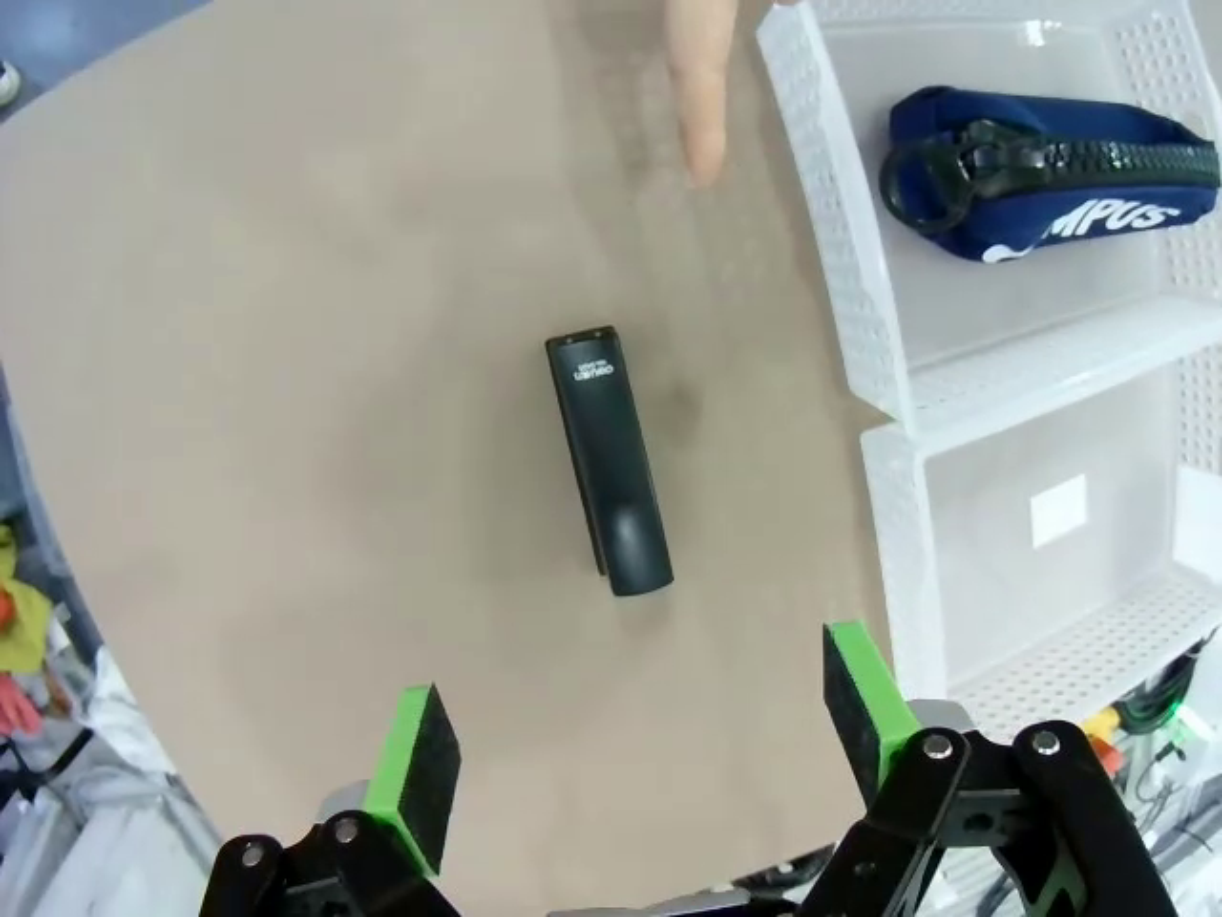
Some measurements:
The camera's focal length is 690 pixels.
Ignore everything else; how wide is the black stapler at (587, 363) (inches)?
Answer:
1.2 in
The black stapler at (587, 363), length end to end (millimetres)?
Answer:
112 mm
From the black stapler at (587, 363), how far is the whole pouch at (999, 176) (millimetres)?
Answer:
194 mm
